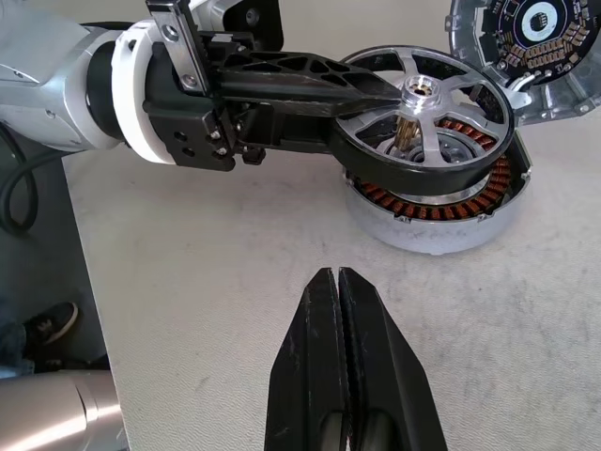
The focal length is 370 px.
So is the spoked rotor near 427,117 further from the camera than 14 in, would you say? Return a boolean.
false
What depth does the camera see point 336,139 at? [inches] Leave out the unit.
5.9
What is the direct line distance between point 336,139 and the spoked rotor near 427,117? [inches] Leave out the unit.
1.5
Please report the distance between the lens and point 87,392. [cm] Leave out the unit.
38.3
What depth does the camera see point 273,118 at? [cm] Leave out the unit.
16.8
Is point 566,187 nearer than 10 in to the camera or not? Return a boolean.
true
